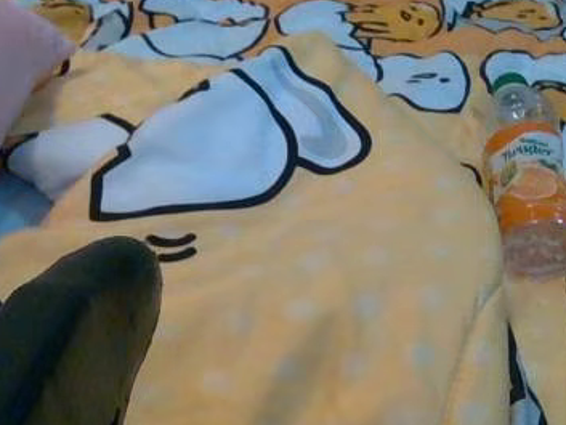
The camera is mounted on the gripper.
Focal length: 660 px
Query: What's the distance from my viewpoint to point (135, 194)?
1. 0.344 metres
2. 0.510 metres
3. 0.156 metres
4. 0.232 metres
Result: 1
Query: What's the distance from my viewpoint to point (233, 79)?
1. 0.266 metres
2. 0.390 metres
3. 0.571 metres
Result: 2
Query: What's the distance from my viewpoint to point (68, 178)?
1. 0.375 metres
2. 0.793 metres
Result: 1
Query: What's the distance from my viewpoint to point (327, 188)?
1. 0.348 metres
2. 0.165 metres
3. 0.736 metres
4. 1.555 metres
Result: 1
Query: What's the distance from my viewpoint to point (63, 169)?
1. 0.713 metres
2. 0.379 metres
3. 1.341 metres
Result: 2
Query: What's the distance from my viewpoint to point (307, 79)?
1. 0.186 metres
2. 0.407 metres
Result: 2
